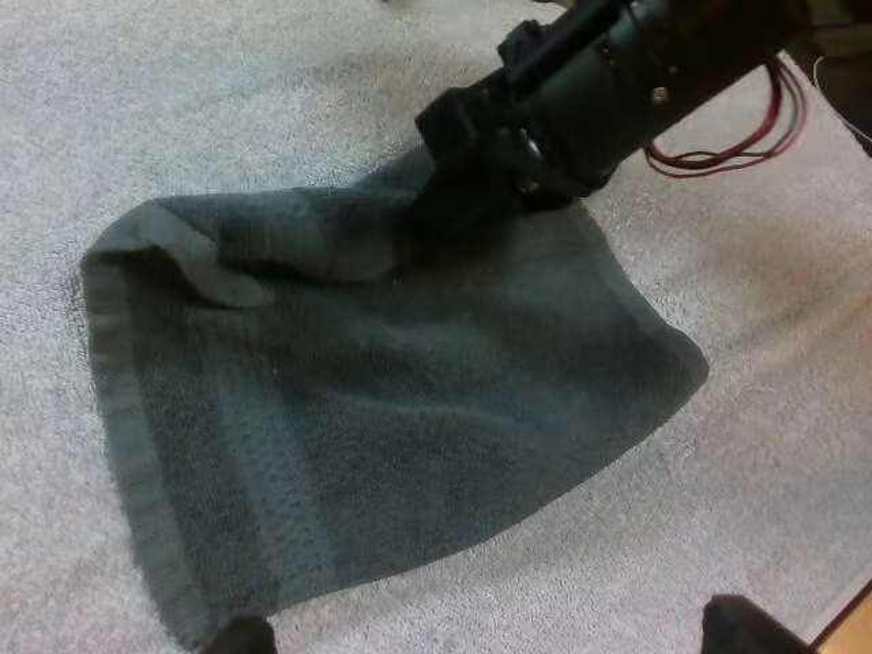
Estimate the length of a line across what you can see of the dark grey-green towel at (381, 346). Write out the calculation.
True size ≈ 17.9 cm
Endpoints: (326, 189), (453, 552)
Size in the image = √((453 - 326)² + (552 - 189)²) = 385 px
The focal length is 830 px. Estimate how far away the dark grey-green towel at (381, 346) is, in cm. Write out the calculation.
Depth = focal length × true size / size in the image = 830 × 17.9 / 385 = 38.6 cm
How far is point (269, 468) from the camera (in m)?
0.347
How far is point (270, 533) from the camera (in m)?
0.337
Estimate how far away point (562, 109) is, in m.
0.331
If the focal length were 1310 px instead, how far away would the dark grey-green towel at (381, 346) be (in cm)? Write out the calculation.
Depth = focal length × true size / size in the image = 1310 × 17.9 / 385 = 60.9 cm
